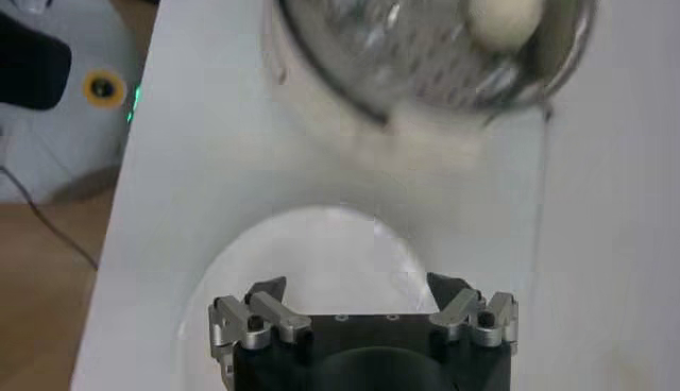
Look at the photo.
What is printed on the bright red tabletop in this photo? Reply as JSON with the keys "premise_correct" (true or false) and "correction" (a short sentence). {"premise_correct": false, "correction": "The tabletop is white, not bright red."}
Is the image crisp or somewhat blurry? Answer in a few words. Somewhat blurry
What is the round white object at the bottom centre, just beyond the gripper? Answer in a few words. A white plate
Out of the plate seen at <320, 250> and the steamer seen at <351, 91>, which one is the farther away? That's the plate.
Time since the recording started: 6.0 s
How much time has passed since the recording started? 6.0 seconds have passed since the recording started.
